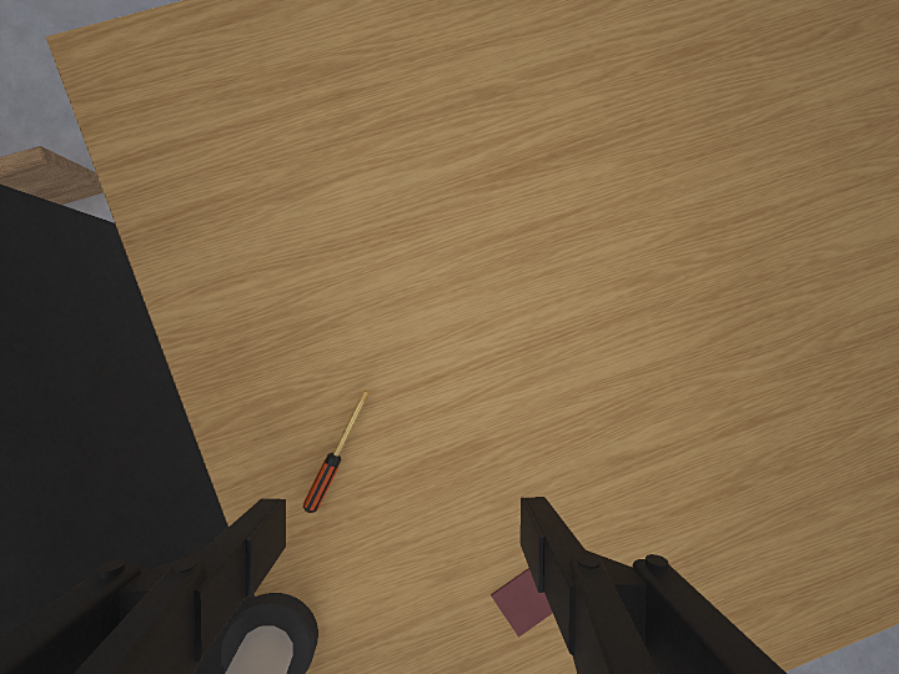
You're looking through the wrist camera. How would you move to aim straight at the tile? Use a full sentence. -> Getting the TCP in line with the tile takes 10.0 cm to the right and 23.5 cm down.
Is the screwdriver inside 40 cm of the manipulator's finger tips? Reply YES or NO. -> YES.
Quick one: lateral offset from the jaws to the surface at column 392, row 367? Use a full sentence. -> The lateral move that lines the hand up with the surface at column 392, row 367 is 3.5 cm to the left.
